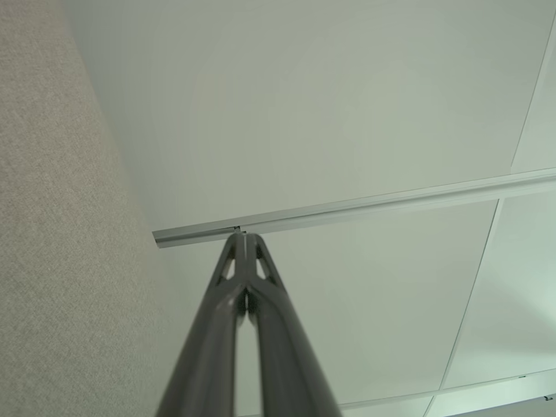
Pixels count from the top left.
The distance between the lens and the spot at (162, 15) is 54.6 centimeters.
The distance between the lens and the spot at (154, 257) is 42.6 centimeters.
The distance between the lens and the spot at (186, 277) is 86.9 centimeters.
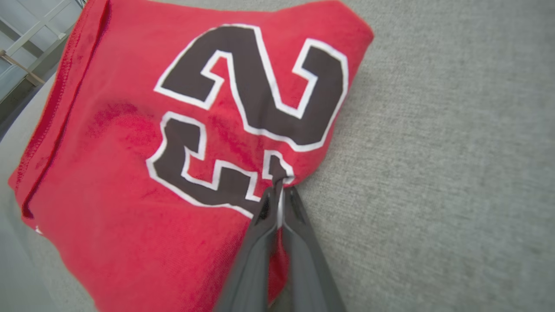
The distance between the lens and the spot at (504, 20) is 9.6 centimeters.
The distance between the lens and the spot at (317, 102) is 8.5 centimeters.
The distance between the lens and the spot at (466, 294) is 6.3 centimeters.
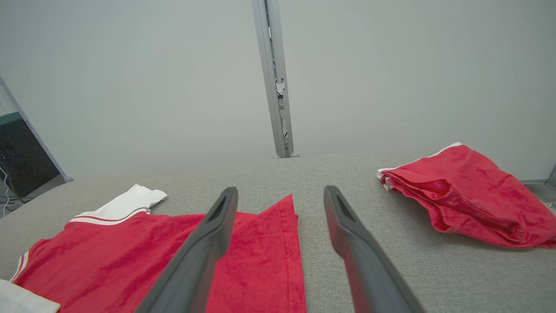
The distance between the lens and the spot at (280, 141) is 79.8 centimeters.
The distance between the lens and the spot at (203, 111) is 75.8 centimeters.
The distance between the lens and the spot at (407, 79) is 65.4 centimeters.
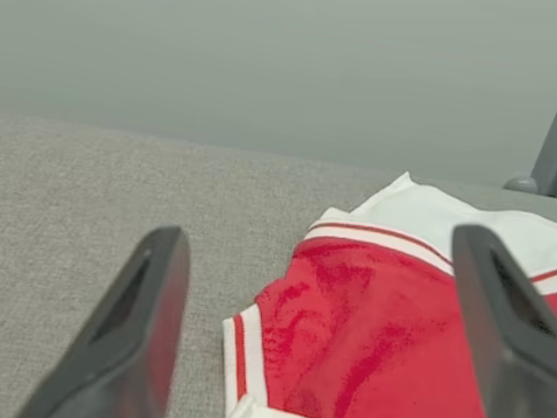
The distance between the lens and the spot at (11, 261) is 29.6 centimeters.
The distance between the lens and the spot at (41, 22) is 67.4 centimeters.
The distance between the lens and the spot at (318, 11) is 65.9 centimeters.
